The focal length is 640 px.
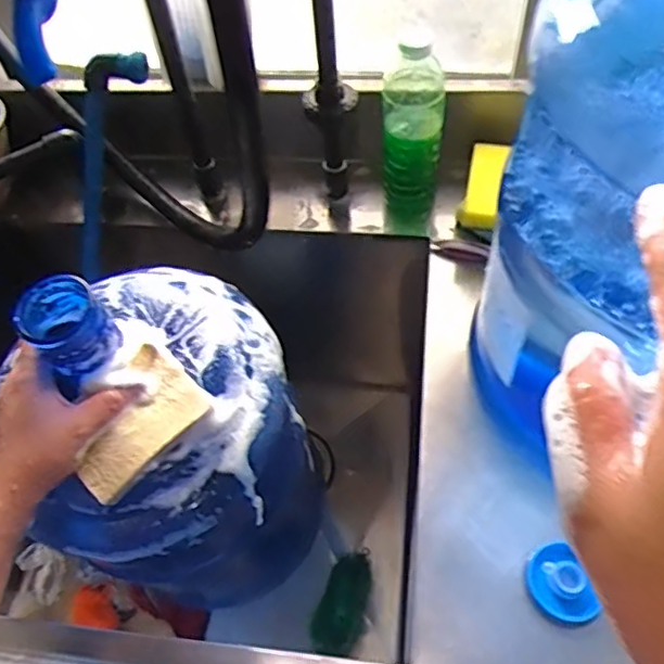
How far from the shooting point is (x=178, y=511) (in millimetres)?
478

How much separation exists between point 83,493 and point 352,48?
1.906ft

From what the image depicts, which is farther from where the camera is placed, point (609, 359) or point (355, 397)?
point (355, 397)

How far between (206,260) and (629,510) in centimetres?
59.9

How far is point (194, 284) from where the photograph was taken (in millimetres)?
554

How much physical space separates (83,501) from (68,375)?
3.64 inches

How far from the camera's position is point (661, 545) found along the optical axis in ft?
0.462

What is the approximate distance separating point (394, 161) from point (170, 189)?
298 mm

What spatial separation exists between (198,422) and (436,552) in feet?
0.721

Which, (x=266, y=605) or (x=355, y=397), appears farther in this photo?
(x=355, y=397)

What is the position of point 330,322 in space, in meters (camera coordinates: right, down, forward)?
(-0.003, -0.014, 0.946)

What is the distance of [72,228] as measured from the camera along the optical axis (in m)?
0.749

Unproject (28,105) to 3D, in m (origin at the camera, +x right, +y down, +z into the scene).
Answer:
(-0.338, -0.252, 0.703)

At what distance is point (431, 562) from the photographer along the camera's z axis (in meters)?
0.520

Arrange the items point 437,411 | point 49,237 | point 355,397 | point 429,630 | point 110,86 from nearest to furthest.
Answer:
1. point 429,630
2. point 437,411
3. point 110,86
4. point 49,237
5. point 355,397

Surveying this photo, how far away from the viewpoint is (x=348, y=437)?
97.2 cm

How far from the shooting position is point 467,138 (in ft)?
2.359

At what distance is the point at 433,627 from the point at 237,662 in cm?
15.2

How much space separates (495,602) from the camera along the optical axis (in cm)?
50.6

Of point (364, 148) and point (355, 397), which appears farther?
point (355, 397)

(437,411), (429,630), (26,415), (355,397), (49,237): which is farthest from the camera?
(355,397)

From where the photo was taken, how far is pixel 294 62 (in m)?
0.765

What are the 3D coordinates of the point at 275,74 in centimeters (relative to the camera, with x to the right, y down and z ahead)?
(-6.6, -30.0, 73.8)
